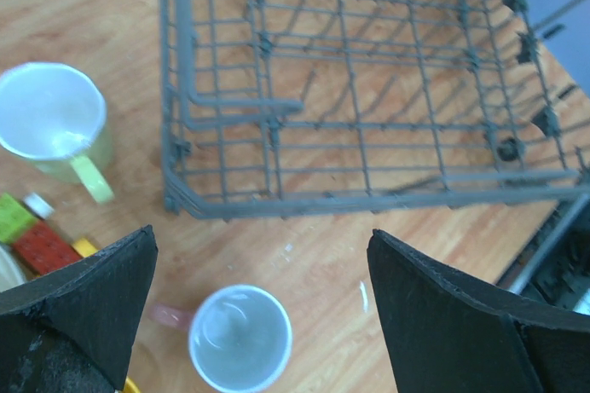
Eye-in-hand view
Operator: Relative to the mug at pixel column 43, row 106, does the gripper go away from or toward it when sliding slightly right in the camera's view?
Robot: away from
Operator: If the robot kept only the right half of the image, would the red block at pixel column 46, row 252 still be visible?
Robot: no
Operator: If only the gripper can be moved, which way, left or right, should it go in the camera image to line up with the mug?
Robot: left
